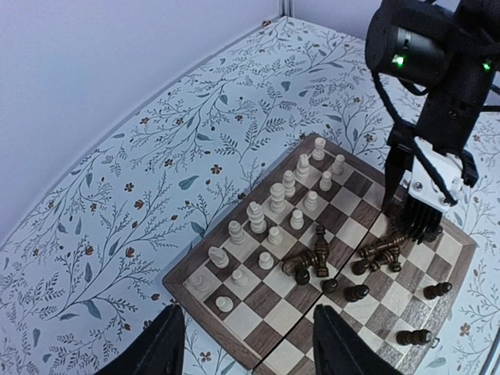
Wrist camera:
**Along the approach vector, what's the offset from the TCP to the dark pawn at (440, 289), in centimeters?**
8.1 cm

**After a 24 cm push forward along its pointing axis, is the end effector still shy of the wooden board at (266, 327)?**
No

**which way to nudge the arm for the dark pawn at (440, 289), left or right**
Right

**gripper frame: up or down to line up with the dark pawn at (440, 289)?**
Down

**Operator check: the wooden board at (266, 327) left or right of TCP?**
Right

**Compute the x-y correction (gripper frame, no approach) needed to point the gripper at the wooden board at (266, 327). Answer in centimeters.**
Right 1.9 cm and down 15.2 cm

